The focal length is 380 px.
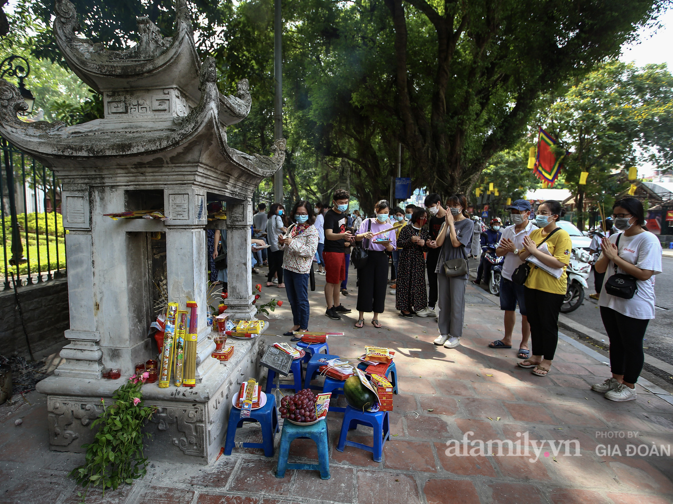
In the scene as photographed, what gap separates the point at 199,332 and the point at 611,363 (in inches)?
162

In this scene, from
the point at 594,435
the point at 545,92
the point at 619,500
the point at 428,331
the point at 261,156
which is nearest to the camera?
the point at 619,500

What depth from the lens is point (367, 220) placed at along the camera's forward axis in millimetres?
6392

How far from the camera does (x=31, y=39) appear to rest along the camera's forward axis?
258 inches

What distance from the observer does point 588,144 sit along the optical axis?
20711 millimetres

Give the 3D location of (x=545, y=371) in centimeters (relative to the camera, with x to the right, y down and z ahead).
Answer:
(237, 136, 438)

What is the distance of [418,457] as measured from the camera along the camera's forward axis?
2.87 m

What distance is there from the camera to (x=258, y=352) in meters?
4.01

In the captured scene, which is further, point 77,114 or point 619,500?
point 77,114

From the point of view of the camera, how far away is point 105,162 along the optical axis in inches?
108

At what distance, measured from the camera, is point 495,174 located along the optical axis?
3284cm

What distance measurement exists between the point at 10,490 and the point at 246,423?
160 cm

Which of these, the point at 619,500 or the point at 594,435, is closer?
the point at 619,500

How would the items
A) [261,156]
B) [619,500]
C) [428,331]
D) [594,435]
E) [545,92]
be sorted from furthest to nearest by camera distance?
[545,92], [428,331], [261,156], [594,435], [619,500]

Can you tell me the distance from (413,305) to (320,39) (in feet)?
38.4

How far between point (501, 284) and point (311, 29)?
1236cm

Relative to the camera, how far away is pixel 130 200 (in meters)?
2.98

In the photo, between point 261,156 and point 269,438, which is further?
point 261,156

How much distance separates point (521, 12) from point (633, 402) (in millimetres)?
8976

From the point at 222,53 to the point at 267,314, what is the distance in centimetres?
638

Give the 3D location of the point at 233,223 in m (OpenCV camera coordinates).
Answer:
(-1.10, -0.30, 3.97)

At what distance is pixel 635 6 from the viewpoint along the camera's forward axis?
8.26 meters

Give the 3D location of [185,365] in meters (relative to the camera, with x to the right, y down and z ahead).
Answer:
(-1.10, 0.83, 2.70)
